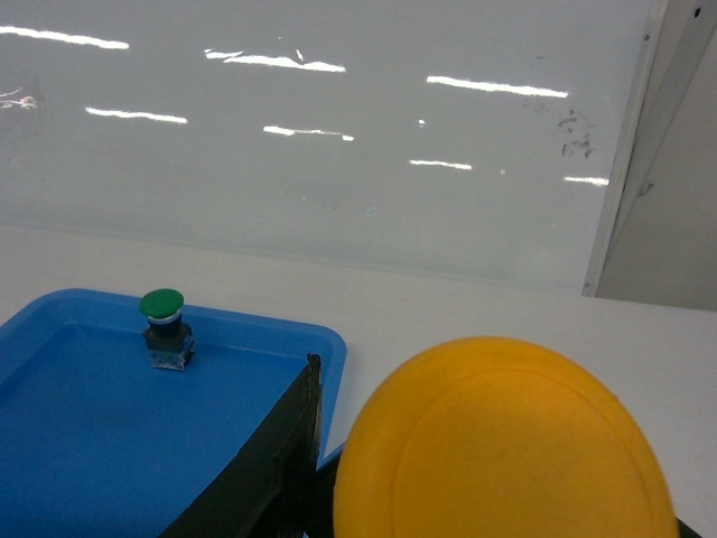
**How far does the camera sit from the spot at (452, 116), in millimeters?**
That's 585 millimeters.

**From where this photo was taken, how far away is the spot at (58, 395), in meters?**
Depth: 0.405 meters.

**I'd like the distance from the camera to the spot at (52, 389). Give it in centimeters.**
Close to 40.9 centimeters.

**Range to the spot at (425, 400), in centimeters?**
That's 6.8 centimeters.

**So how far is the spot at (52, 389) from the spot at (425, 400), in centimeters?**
Around 45.8 centimeters.

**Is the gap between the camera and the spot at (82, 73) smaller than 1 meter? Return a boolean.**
True

